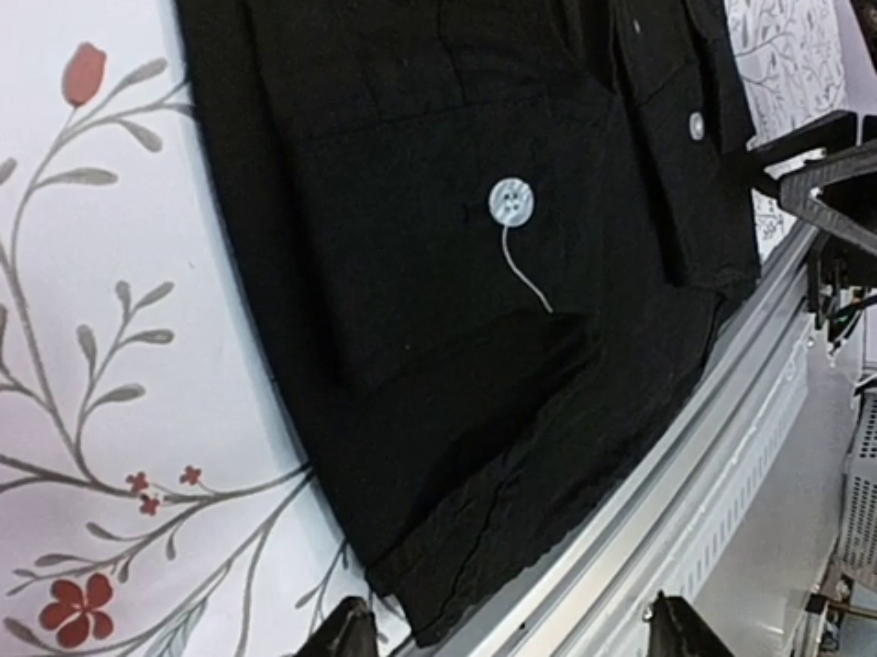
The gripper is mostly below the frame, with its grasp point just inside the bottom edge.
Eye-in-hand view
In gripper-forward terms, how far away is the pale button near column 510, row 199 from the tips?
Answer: 8.2 centimeters.
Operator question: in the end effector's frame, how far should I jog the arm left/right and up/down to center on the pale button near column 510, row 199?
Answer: 0.1 centimeters left, then 4.7 centimeters up.
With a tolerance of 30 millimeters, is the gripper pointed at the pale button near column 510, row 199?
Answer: No.
